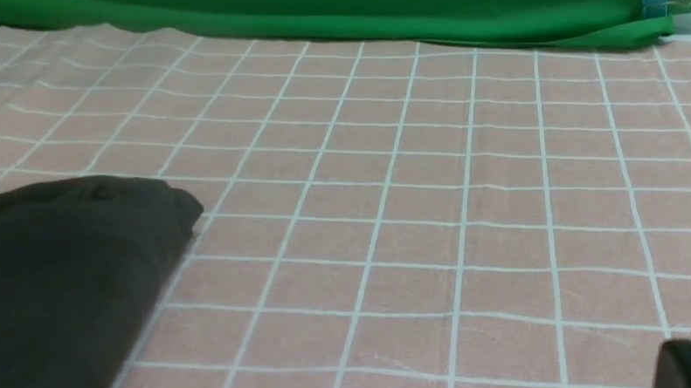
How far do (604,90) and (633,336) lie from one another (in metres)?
0.27

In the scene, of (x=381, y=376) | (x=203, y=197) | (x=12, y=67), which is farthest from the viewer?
(x=12, y=67)

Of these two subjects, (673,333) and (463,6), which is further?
(463,6)

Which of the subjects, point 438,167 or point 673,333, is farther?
point 438,167

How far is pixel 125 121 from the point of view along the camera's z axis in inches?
22.70

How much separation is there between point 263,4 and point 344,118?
0.18 metres

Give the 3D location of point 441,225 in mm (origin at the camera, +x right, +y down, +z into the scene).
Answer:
(54, 18, 441)

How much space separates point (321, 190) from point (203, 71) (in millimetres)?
212

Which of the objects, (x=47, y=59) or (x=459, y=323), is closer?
(x=459, y=323)

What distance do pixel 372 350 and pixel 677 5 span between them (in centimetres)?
43.7

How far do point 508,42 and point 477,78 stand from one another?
0.07 m

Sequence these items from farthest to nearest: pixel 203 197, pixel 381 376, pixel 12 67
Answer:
1. pixel 12 67
2. pixel 203 197
3. pixel 381 376

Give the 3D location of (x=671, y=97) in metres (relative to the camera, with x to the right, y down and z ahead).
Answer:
(0.235, -0.070, 0.555)

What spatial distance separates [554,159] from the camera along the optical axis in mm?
492

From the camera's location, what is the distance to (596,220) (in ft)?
1.42

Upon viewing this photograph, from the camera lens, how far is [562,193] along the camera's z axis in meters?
0.46

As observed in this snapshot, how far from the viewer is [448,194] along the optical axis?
0.47 metres

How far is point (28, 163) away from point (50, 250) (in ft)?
0.56

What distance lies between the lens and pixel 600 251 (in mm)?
409

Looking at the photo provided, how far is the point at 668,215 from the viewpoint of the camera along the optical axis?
0.43 metres

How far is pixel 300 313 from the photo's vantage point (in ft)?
1.27

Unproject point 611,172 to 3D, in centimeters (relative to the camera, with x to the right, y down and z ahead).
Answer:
(16.3, -1.3, 47.5)

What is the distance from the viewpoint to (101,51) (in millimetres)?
682
